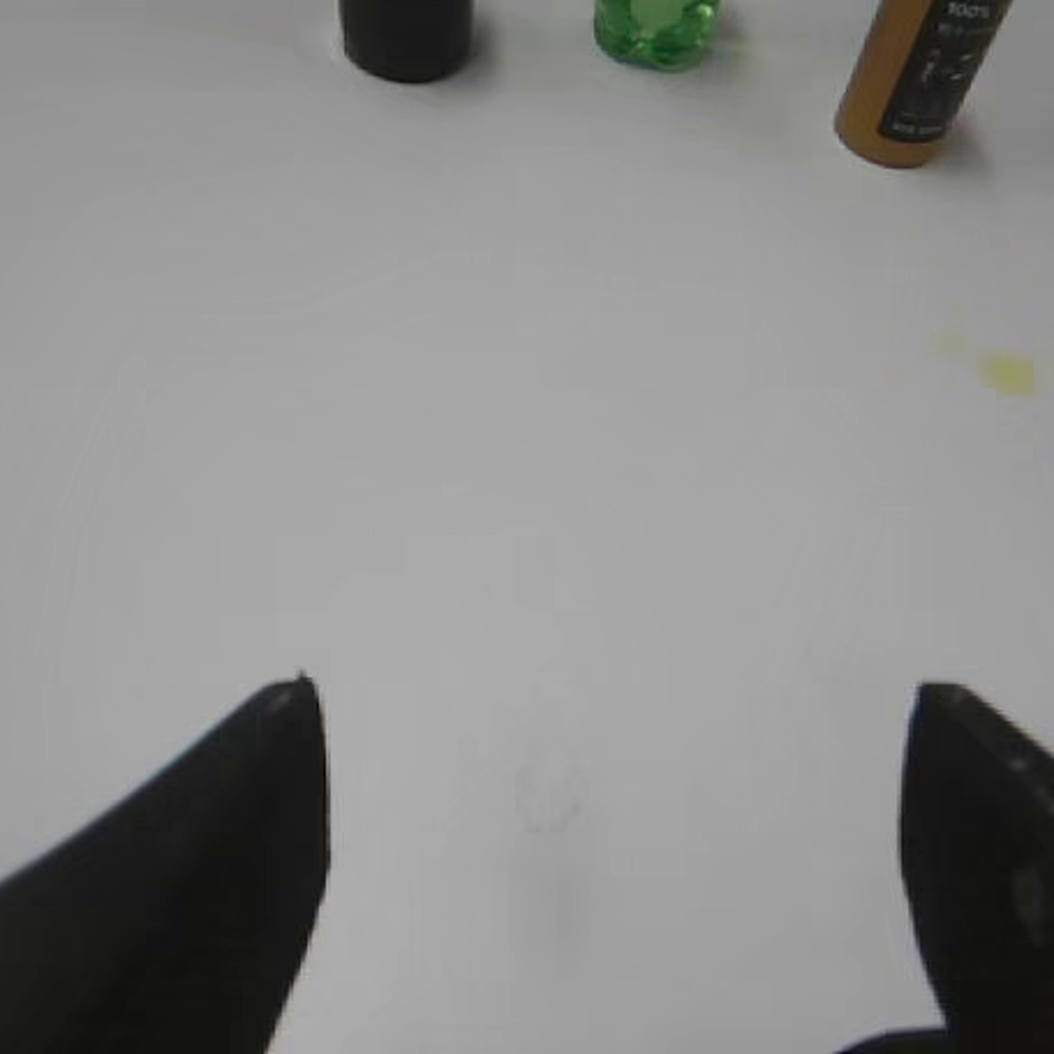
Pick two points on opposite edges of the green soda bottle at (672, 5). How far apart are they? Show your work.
Physical size ≈ 5.4 cm
Edge pixels: (598, 1), (718, 8)
Size in the image = √((718 - 598)² + (8 - 1)²) = 120 px
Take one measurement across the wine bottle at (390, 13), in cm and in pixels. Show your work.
Physical size ≈ 5.5 cm
Edge pixels: (340, 13), (470, 13)
Size in the image = 470 - 340 = 130 px
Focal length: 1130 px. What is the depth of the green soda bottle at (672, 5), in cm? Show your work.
Distance = focal length × physical size / size in the image = 1130 × 5.4 / 120 = 50.9 cm
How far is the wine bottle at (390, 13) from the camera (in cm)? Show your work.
Distance = focal length × physical size / size in the image = 1130 × 5.5 / 130 = 47.8 cm
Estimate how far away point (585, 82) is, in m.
0.52
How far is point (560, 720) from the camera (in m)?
0.33
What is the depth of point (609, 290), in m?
0.44
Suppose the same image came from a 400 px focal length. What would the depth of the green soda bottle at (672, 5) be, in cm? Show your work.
Distance = focal length × physical size / size in the image = 400 × 5.4 / 120 = 18.0 cm
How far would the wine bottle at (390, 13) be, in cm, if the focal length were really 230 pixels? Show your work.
Distance = focal length × physical size / size in the image = 230 × 5.5 / 130 = 9.7 cm
